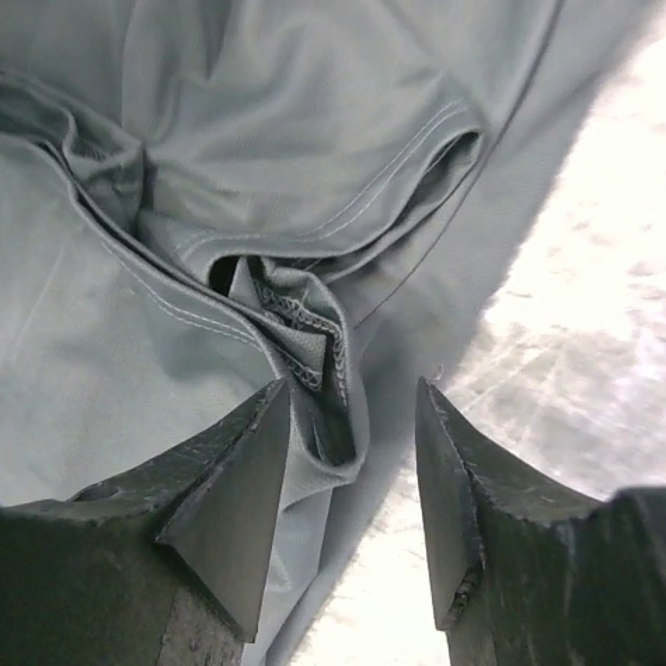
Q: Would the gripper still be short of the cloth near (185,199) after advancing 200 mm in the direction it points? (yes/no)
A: no
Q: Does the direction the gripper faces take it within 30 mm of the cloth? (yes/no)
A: no
